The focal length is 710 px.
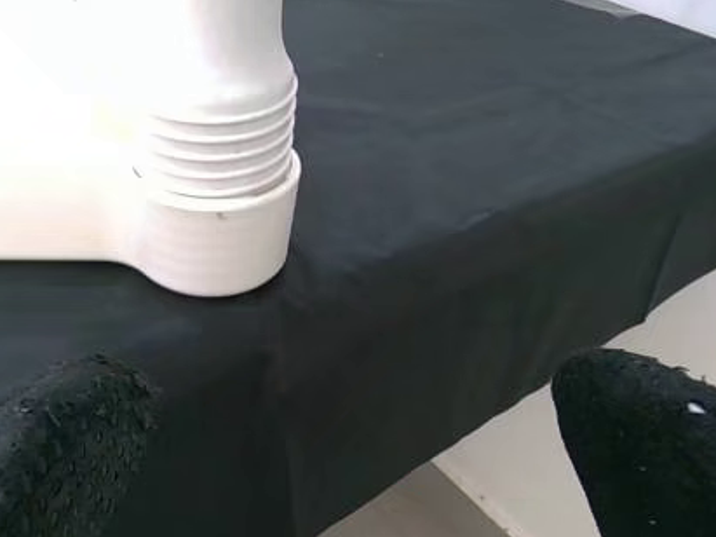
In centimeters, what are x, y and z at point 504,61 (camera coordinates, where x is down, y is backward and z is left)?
(-14.2, -50.8, -10.0)

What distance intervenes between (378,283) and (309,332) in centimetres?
4.0

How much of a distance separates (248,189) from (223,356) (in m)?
0.062

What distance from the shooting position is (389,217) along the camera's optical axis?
12.96 inches

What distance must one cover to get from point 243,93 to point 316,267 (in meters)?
0.084

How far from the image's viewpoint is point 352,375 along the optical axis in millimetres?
299

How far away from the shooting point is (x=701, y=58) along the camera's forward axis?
557 mm

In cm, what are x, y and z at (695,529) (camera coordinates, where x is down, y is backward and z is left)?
(2.7, -7.4, -3.5)

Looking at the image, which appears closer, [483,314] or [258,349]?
[258,349]

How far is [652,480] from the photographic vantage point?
8.1 cm

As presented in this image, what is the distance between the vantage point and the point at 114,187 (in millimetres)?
256

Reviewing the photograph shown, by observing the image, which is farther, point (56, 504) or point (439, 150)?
point (439, 150)

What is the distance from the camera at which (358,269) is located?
298 millimetres

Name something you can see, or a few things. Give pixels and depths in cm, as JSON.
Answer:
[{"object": "ribbed collar", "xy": [218, 163], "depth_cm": 24.4}]

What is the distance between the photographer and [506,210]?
1.147ft

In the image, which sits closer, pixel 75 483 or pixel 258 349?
pixel 75 483

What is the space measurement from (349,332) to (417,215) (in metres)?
0.072

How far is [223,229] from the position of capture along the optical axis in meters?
0.251
